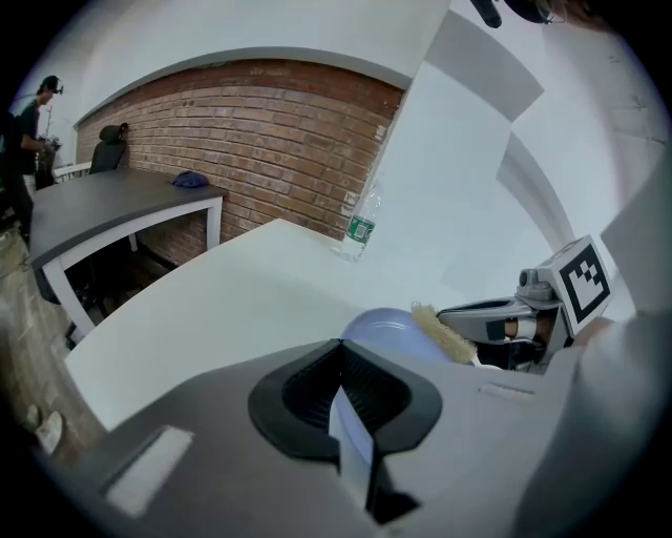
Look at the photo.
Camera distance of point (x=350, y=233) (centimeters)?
Around 40.2 centimeters
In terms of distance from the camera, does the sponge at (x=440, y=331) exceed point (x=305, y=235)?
Nope
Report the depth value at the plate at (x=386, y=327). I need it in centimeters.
Around 24.5 centimeters
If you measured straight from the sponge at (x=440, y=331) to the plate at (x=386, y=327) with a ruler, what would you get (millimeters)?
Around 106 millimeters
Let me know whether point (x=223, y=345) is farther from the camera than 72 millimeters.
Yep
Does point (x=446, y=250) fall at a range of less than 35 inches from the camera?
Yep
